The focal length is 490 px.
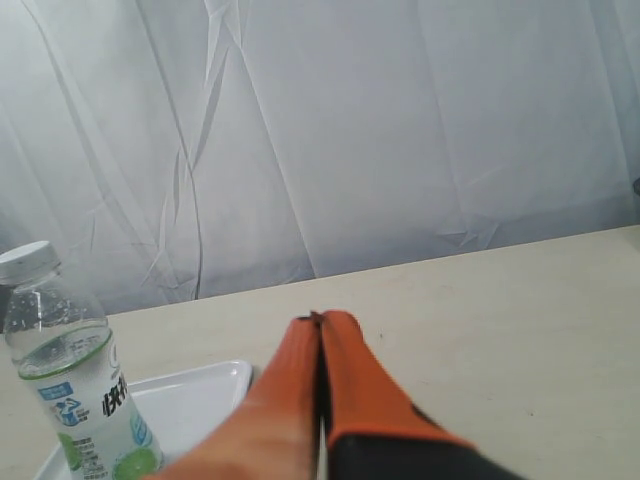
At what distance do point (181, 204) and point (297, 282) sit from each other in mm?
230

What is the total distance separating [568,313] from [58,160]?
76.7 centimetres

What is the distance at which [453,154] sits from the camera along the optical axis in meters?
0.708

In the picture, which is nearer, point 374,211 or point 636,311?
point 636,311

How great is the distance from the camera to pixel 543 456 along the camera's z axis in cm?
35.5

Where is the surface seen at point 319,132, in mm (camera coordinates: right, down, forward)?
(1, -127, 720)

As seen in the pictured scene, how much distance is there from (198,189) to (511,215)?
0.483m

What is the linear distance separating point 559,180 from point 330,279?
0.356 m

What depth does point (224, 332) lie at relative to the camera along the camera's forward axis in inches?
26.09

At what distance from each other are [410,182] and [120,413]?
19.55 inches

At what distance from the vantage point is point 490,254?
0.677 m

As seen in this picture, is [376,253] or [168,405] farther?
[376,253]

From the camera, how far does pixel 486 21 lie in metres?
0.633

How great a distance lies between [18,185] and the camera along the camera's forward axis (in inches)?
33.17

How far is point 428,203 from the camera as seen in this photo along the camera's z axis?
743mm

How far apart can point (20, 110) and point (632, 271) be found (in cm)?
87.8

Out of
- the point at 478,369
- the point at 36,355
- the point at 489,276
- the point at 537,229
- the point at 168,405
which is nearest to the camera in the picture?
the point at 36,355

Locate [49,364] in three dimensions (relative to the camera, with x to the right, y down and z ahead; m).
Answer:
(-0.192, 0.103, 0.355)

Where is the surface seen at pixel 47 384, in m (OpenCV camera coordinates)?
(-0.193, 0.118, 0.355)

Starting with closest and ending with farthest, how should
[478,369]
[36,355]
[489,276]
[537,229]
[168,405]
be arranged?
[36,355], [478,369], [168,405], [489,276], [537,229]

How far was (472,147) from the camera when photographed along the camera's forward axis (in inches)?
27.58

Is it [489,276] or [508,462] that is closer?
[508,462]

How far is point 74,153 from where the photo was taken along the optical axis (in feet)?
2.622
